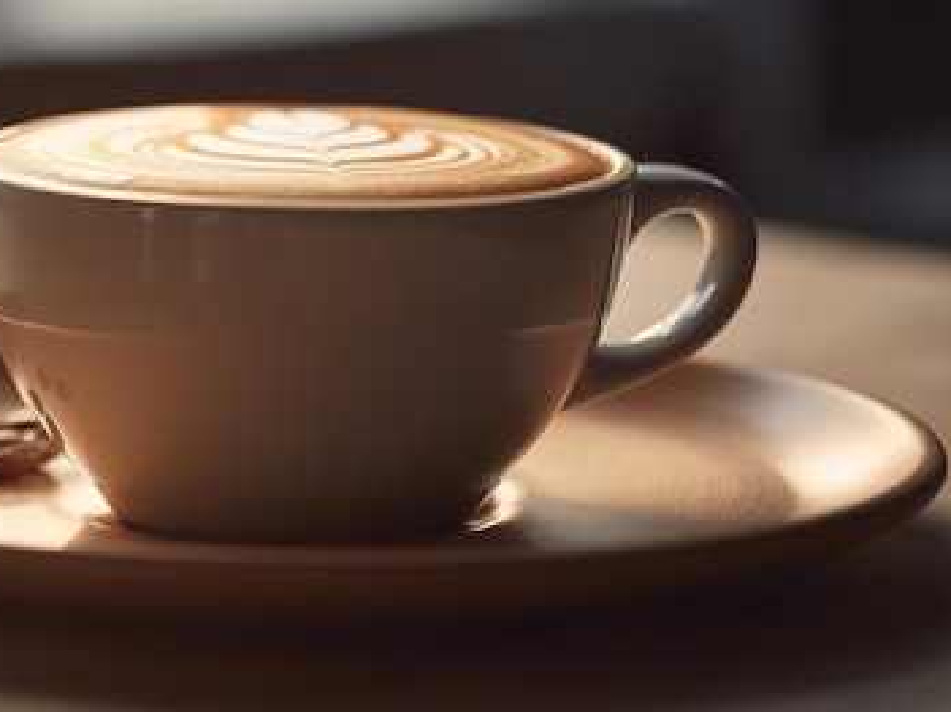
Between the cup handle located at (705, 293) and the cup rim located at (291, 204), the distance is 80 millimetres.
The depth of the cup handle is 578 millimetres.
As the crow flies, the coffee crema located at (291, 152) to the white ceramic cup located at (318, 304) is 34 millimetres.
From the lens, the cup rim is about 528 millimetres away.
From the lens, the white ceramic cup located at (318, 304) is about 531 millimetres away.
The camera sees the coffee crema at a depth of 557 millimetres.
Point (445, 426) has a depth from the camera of 542 millimetres.
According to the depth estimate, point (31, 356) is 557 millimetres from the camera.
